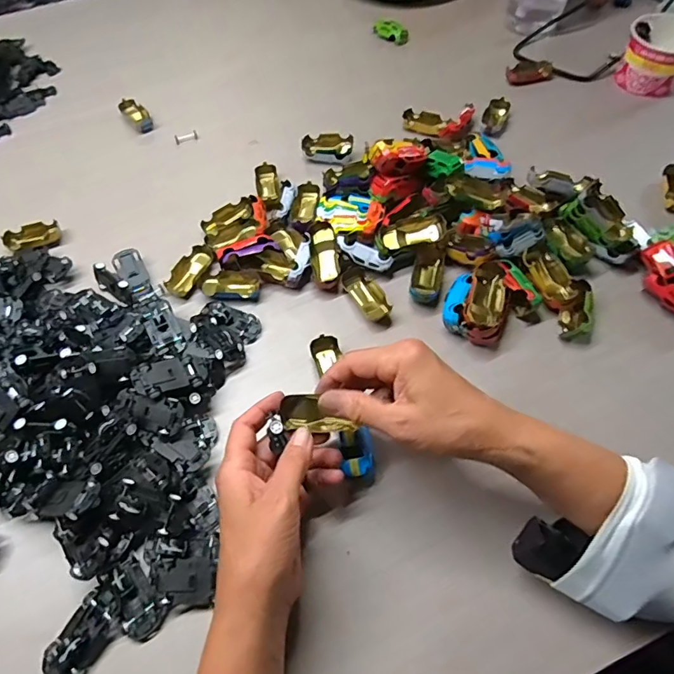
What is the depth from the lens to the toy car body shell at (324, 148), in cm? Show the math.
Opposite edges: (301, 148), (353, 148)
Real size parallel to the image plane ~ 6.6 cm
Size in pixels = 353 - 301 = 52 px
Focal length ~ 460 px
Depth = focal length * real size / size in pixels = 460 * 6.6 / 52 = 58.4 cm
